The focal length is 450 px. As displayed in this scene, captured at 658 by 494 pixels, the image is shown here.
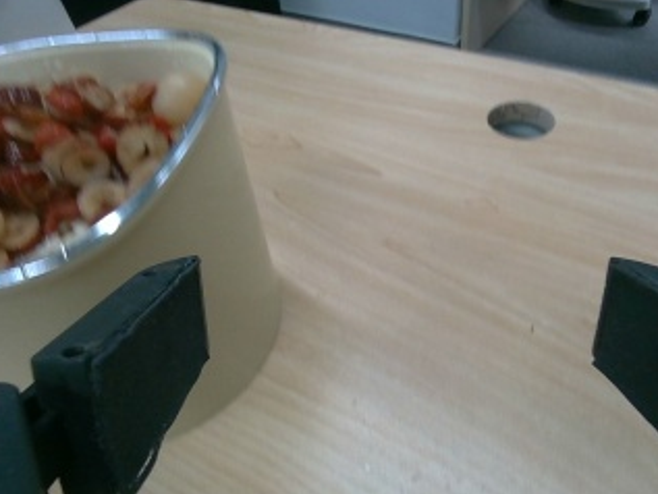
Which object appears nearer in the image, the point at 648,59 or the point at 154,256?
the point at 154,256

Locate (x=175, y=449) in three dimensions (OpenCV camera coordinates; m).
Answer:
(-0.070, 0.093, 0.210)

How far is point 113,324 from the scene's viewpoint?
68mm

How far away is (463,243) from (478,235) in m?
0.01

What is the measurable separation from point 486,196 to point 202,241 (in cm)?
19.5

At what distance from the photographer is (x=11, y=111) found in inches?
6.80

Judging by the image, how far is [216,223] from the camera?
17.1cm

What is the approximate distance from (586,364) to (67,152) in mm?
233

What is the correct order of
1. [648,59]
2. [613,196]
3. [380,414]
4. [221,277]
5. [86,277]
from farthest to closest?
[648,59], [613,196], [380,414], [221,277], [86,277]

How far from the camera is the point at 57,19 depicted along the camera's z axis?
0.34m

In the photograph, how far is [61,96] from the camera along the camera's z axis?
0.17 meters

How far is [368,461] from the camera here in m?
0.19

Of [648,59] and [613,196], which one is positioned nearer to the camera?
[613,196]

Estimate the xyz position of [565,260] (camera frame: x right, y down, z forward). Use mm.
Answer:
(134, 8, 246)

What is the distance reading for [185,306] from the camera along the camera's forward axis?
8.6 cm

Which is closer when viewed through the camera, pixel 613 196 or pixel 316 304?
pixel 316 304

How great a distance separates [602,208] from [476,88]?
0.16m

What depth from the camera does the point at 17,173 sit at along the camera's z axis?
159 mm

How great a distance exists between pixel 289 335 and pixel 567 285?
15.2cm

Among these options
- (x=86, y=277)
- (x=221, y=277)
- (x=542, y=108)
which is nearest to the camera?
(x=86, y=277)

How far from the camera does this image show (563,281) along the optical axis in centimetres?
23.7

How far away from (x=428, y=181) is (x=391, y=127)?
71 millimetres

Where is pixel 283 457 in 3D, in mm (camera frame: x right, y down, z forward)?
(-20, 93, 200)
